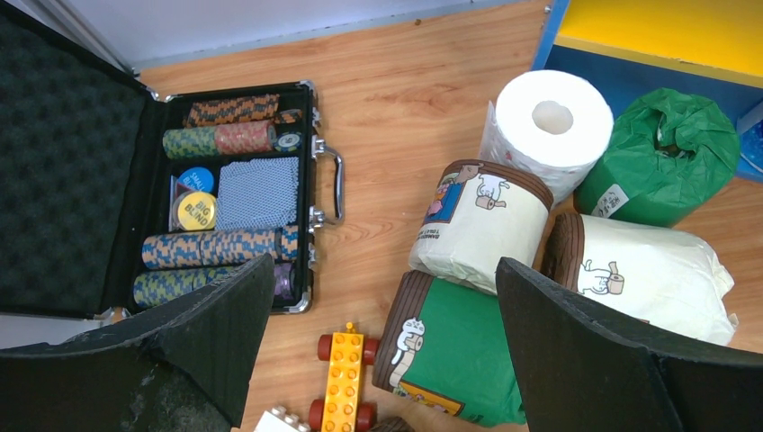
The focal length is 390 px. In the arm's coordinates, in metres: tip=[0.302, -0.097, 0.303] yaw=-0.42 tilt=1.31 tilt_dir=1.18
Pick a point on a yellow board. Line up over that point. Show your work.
Yellow board: pixel (343, 386)
Spot straight below the gripper: (408, 333)
Offset right in the picture ≈ -0.067 m
Offset up in the picture ≈ -0.039 m
Picture right, in the arm's axes = (cos(yaw), sin(yaw)) = (cos(-0.42), sin(-0.42)) = (0.913, -0.408)
Picture up, in the arm's axes = (-sin(yaw), cos(yaw)) = (0.408, 0.913)
Move = offset right × picture right + offset up × picture up = -0.067 × (0.913, -0.408) + (-0.039) × (0.408, 0.913) = (-0.077, -0.008) m
New position = tip + move = (0.302, -0.097) + (-0.077, -0.008) = (0.225, -0.105) m
Distance to move = √((-0.077)² + (-0.008)²) = 0.077 m
Lined up before moving (within 0.02 m)? 0.077 ≥ 0.02, so no
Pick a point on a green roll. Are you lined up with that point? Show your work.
Green roll: pixel (666, 166)
Spot straight below the gripper: (408, 333)
Offset right in the picture ≈ 0.228 m
Offset up in the picture ≈ 0.136 m
Picture right, in the arm's axes = (cos(yaw), sin(yaw)) = (cos(-0.42), sin(-0.42)) = (0.913, -0.408)
Picture up, in the arm's axes = (-sin(yaw), cos(yaw)) = (0.408, 0.913)
Move = offset right × picture right + offset up × picture up = 0.228 × (0.913, -0.408) + 0.136 × (0.408, 0.913) = (0.264, 0.031) m
New position = tip + move = (0.302, -0.097) + (0.264, 0.031) = (0.566, -0.066) m
Distance to move = √(0.264² + 0.031²) = 0.266 m
Lined up (within 0.02 m)? 0.266 ≥ 0.02, so no
